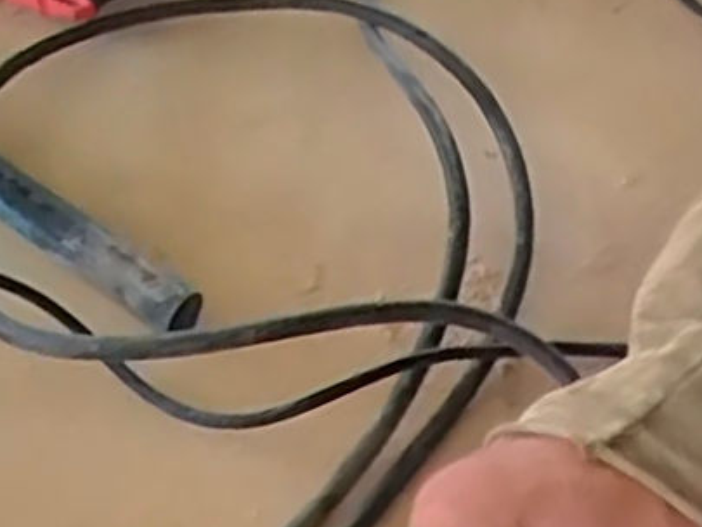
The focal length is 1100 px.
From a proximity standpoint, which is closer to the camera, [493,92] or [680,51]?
[493,92]

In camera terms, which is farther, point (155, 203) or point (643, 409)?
point (155, 203)

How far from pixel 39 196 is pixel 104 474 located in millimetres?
149

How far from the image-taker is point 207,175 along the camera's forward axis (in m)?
0.572

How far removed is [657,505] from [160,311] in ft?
0.941

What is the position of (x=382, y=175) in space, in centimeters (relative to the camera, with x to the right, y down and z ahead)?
(1.7, -4.7, 59.0)

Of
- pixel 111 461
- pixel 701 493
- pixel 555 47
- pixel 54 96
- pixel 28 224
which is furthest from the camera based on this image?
pixel 555 47

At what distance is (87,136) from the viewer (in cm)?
57.2

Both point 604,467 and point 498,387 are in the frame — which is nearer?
point 604,467

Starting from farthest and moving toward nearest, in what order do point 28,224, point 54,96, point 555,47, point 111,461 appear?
point 555,47 → point 54,96 → point 28,224 → point 111,461

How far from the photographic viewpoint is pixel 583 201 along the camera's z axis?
56.9 centimetres

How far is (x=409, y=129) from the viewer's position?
0.611 metres

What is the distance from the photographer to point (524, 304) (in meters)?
0.521

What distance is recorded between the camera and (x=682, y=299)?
0.293 metres

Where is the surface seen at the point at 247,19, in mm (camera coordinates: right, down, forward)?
(-61, -144, 644)

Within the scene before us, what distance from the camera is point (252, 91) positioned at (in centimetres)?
61.4

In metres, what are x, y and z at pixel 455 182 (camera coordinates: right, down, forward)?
(0.047, -0.037, 0.504)

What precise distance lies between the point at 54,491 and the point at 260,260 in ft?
0.501

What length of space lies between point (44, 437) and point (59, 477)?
0.019m

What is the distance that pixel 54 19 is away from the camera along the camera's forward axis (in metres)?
0.629

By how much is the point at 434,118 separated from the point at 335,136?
0.088 meters

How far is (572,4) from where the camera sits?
0.685 m

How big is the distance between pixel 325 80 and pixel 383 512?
0.272m
